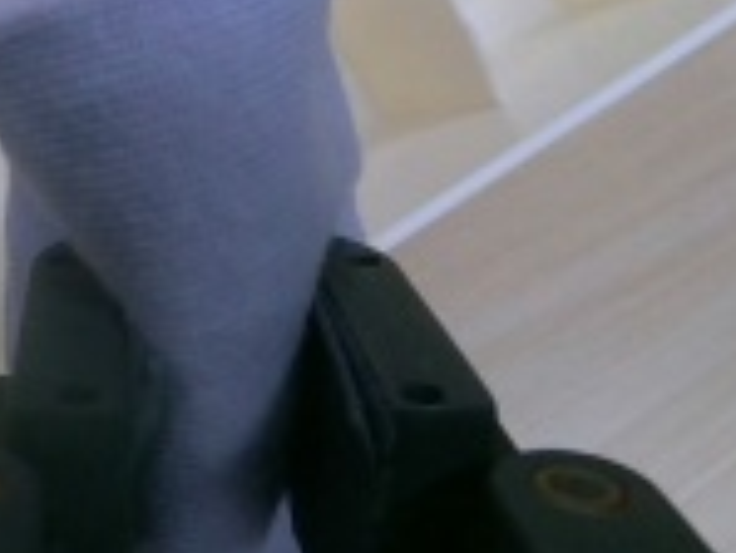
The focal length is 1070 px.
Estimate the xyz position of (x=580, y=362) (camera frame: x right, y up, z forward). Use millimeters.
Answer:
(50, -21, 290)

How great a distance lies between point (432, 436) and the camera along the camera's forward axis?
0.257 ft

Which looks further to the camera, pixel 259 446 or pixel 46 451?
pixel 259 446

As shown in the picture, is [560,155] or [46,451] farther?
[560,155]

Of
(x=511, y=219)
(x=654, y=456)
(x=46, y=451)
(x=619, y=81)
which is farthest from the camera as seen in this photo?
(x=654, y=456)

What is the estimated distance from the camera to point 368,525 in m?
0.080

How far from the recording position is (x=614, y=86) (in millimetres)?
194

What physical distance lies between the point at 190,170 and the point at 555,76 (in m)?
0.154

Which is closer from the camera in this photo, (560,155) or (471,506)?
(471,506)

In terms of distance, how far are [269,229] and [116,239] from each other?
0.012m

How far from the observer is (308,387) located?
0.308ft

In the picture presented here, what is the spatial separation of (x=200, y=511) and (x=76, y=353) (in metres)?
0.021

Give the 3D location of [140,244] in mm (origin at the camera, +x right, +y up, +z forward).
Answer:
(-18, 2, 82)

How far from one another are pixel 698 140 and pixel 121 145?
25.2cm

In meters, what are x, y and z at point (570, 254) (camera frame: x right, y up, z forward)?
(0.048, 0.006, 0.288)

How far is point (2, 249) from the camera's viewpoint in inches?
8.56

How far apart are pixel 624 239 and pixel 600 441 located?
5.2 centimetres

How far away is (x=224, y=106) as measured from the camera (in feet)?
0.255

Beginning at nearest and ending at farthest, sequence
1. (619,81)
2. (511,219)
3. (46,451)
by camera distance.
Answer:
(46,451) → (619,81) → (511,219)

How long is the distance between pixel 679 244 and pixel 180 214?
24.1 centimetres

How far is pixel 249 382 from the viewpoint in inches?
3.58

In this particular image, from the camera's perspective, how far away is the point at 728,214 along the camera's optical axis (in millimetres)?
311

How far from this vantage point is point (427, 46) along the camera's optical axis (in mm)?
227
